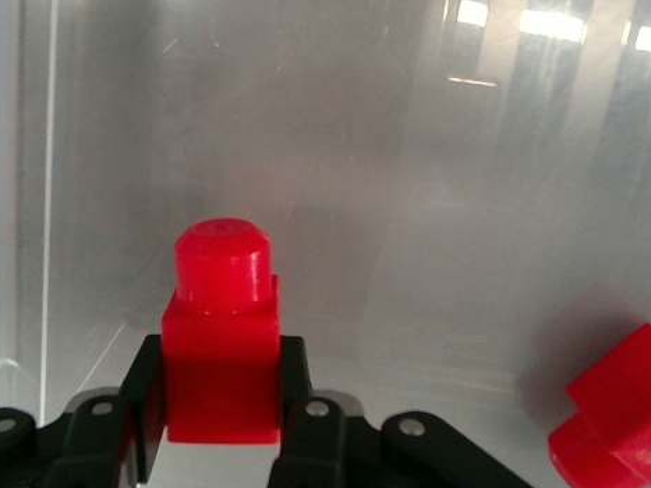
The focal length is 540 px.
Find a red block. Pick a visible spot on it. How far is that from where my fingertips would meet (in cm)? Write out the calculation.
Where the fingertips would meet: at (222, 388), depth ~ 16.4 cm
Red block: at (220, 332), depth ~ 14.1 cm
Ahead = object depth - fingertip depth = 14.1 - 16.4 = -2.3 cm
Right of the fingertips ~ 0.1 cm
Down from the fingertips ~ -2.4 cm
Straight-line distance = sqrt(ahead**2 + right**2 + down**2) = sqrt((-2.3)**2 + 0.1**2 + (-2.4)**2) = 3.3 cm
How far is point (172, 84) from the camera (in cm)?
18.1
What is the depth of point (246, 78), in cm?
17.8
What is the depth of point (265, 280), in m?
0.150
